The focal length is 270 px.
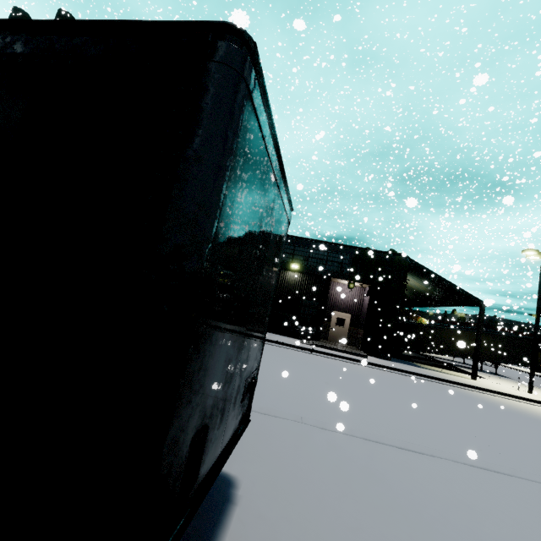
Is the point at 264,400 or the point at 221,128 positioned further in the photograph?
the point at 264,400

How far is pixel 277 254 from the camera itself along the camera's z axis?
3.37m

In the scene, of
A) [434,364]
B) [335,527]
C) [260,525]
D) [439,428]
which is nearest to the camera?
[260,525]

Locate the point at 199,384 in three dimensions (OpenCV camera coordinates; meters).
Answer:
(-0.42, 0.67, 1.60)

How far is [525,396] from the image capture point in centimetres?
1602

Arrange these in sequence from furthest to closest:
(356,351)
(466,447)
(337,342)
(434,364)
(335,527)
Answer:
(434,364), (337,342), (356,351), (466,447), (335,527)

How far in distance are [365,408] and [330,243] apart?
14.5m

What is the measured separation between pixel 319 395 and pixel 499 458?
4667 millimetres

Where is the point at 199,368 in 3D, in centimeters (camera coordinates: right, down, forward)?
(-41, 56, 156)

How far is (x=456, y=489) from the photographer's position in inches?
177

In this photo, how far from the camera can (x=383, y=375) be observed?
48.3 feet

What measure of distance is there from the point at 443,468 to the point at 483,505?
0.90m

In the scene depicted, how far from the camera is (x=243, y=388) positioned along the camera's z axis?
283 cm

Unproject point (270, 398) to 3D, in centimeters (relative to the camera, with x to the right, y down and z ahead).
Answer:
(-1, 359, 759)

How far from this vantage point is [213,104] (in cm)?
134

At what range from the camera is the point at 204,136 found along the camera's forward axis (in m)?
1.32

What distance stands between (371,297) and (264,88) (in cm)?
2051

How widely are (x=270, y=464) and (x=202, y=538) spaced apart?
1.60m

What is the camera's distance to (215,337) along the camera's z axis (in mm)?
1725

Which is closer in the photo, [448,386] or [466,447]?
[466,447]

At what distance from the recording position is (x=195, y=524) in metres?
2.76

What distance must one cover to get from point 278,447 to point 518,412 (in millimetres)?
14480
